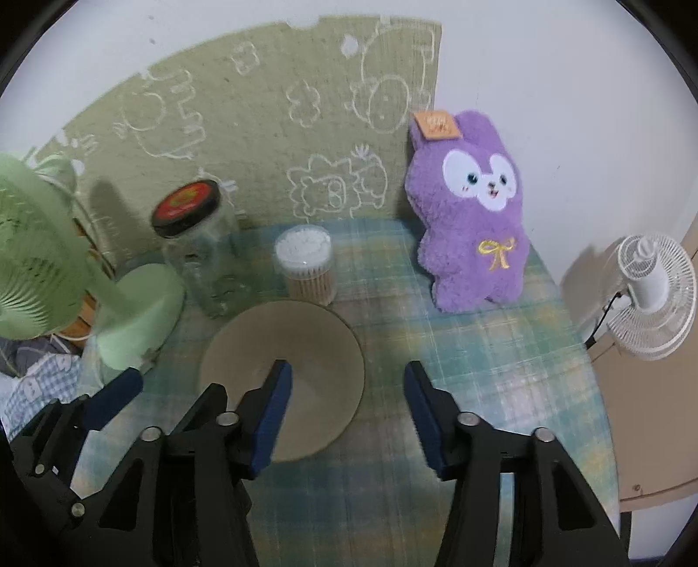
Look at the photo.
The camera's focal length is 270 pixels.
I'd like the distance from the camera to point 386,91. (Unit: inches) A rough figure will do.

~9 in

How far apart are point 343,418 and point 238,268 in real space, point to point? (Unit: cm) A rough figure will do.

~17 cm

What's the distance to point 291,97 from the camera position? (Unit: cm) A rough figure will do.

~22 cm

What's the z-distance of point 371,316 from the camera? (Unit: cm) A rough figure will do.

~28 cm

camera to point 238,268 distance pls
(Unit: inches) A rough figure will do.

~10 in

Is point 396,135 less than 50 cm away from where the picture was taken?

yes

